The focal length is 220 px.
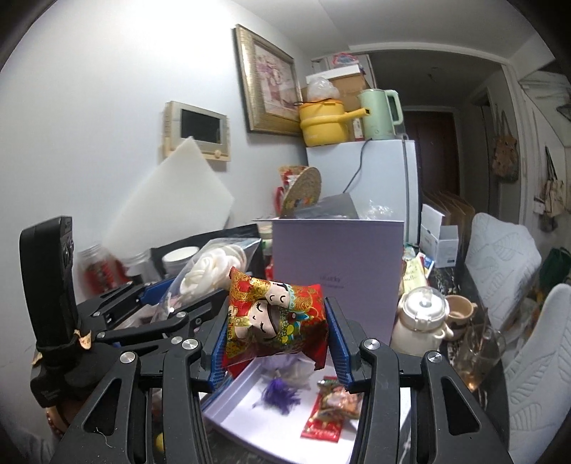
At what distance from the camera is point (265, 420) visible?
27.1 cm

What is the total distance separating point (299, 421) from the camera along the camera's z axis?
0.26m

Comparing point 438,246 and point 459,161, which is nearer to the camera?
point 438,246

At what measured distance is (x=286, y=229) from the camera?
14.40 inches

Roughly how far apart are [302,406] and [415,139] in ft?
12.51

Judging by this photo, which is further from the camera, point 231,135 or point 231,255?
point 231,135

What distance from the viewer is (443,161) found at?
8.652ft

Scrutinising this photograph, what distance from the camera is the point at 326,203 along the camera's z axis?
1.800ft

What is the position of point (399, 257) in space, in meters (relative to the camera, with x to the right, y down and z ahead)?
(0.166, 0.019, 0.277)

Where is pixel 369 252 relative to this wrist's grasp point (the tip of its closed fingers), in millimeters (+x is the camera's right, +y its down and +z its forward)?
(125, -23, 170)

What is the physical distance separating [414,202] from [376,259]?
0.70m

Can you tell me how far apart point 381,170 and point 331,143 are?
0.813 ft

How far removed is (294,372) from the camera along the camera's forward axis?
0.34 m

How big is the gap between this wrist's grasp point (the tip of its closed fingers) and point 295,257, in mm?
236

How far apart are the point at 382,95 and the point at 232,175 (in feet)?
2.41

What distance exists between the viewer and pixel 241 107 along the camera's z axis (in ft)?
2.20

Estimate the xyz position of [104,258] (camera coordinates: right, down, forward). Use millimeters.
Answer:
(-327, 29, 309)

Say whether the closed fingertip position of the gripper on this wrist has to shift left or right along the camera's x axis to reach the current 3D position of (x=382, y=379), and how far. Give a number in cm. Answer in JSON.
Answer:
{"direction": "right", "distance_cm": 3.1}

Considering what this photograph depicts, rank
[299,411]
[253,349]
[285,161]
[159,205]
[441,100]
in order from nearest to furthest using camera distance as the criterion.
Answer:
[253,349] → [299,411] → [159,205] → [285,161] → [441,100]

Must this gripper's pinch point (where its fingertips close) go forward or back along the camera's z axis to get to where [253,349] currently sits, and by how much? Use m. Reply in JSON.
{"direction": "back", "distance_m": 0.037}

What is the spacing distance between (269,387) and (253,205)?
0.60 meters

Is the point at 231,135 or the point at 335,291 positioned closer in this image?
the point at 335,291

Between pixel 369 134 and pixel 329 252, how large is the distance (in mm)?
764

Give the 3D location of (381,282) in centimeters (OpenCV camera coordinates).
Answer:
(14.6, 5.7, 29.5)

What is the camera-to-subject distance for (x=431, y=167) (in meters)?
2.79

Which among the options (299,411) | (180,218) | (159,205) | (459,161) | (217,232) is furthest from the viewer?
(459,161)

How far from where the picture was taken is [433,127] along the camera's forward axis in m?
2.52
